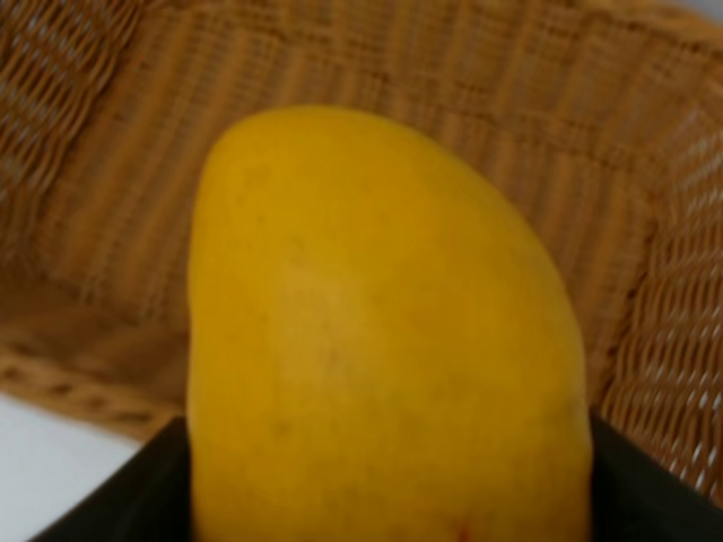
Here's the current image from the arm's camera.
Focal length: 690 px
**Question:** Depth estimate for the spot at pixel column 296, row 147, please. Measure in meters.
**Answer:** Approximately 0.097 meters.

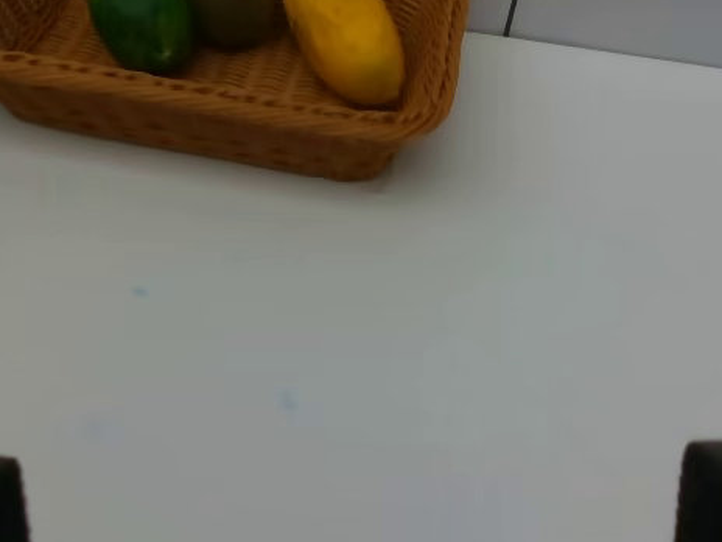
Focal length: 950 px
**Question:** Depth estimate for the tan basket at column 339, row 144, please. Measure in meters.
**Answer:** Approximately 0.525 meters.

